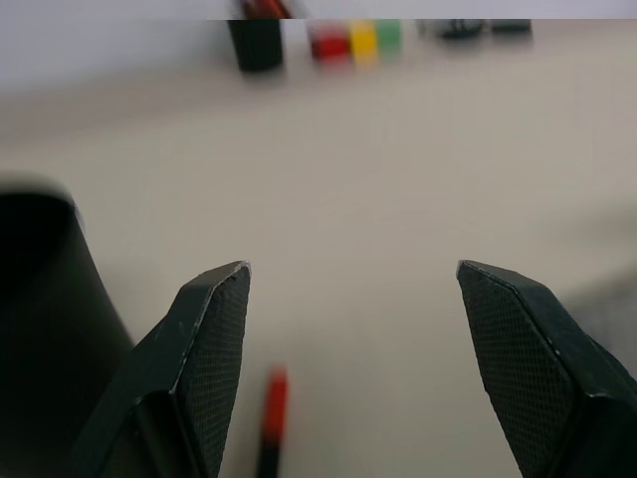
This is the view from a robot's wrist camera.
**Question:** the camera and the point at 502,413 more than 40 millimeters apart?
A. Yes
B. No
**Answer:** A.

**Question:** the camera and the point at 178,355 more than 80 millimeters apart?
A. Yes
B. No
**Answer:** B.

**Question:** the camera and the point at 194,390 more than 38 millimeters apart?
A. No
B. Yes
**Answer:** B.

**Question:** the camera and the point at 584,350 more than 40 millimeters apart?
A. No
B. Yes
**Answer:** B.

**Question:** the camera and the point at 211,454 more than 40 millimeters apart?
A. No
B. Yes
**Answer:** B.

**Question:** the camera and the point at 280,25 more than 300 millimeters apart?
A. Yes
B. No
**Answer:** A.

